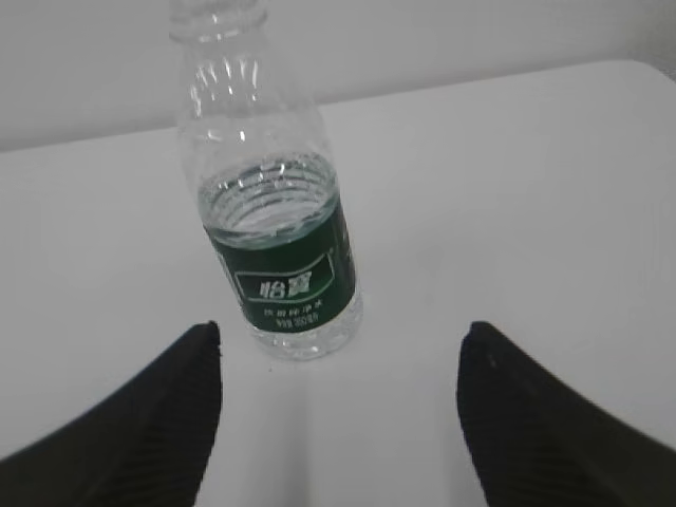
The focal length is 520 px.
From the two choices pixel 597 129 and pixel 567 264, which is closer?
pixel 567 264

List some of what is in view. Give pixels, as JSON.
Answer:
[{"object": "water", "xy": [277, 206]}]

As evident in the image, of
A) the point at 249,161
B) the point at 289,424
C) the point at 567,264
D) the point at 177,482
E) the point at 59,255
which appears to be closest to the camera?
the point at 177,482

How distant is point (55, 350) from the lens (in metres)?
0.280

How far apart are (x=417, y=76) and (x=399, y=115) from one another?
73 mm

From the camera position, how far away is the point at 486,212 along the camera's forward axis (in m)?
0.322

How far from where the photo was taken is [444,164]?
371 millimetres

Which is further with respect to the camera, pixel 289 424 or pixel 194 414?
pixel 289 424

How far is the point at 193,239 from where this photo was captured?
0.340 m

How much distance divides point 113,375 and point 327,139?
24.1cm

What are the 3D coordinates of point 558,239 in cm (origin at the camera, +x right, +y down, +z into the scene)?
(12.3, 0.3, 29.4)

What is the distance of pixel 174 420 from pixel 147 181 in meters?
0.347

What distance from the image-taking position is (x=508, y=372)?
0.306 ft

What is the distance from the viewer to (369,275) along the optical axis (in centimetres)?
29.3

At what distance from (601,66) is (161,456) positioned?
48.8cm

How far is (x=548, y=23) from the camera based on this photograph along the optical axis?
0.464 m

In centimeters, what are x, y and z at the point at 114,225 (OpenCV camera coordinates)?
(-15.8, -0.6, 36.5)

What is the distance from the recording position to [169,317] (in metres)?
0.288
